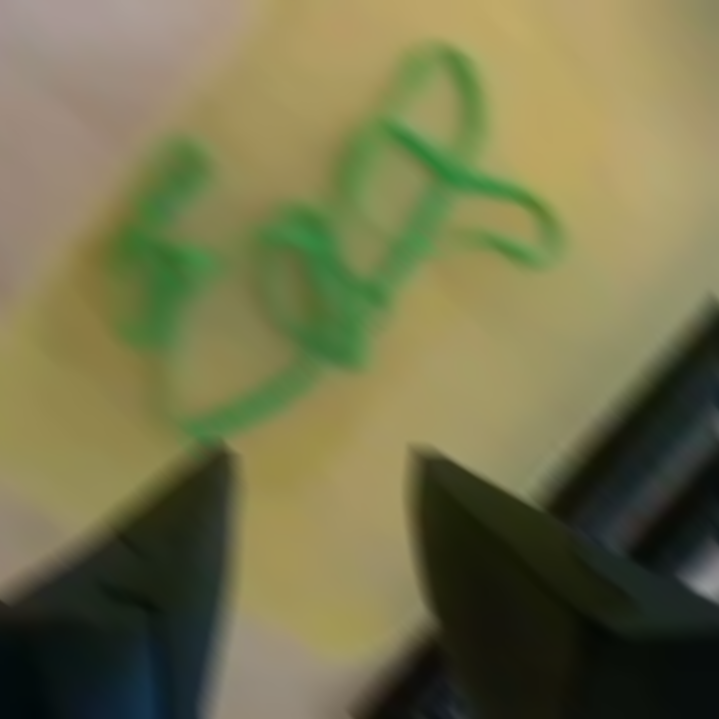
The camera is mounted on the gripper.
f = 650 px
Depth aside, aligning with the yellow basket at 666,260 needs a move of 13.2 cm right and 0.9 cm up.
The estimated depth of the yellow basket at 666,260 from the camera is 23.3 cm.
